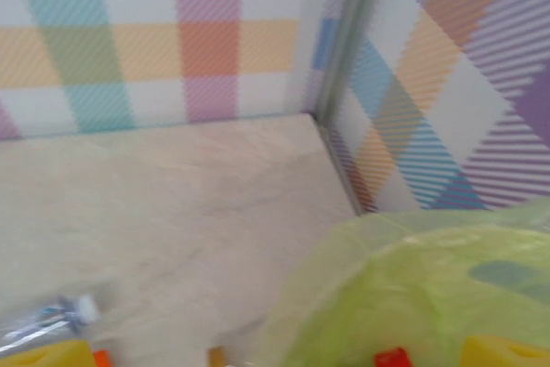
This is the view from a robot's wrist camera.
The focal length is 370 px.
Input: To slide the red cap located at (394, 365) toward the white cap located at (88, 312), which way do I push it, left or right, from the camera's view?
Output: left
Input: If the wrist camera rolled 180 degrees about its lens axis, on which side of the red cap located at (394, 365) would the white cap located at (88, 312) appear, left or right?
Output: right
